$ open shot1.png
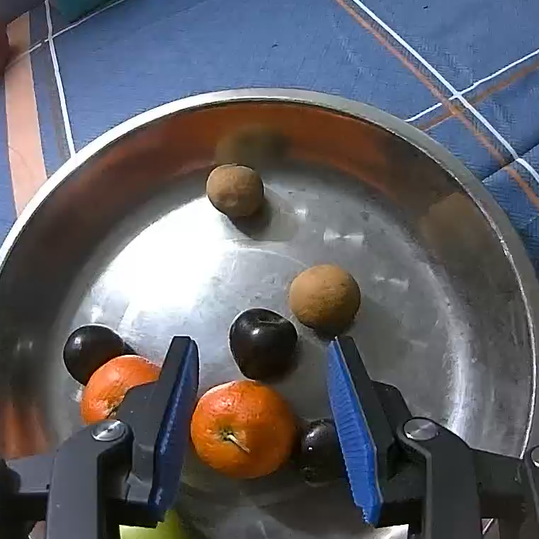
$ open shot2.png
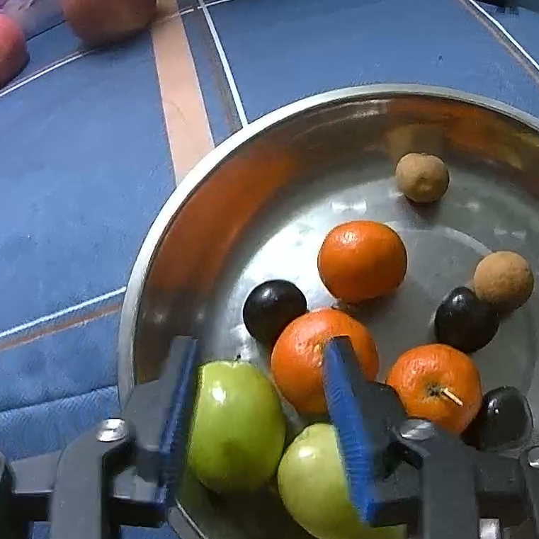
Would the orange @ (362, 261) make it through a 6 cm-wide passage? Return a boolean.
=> true
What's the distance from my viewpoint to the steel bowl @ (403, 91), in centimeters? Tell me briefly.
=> Somewhere near 19.3 cm.
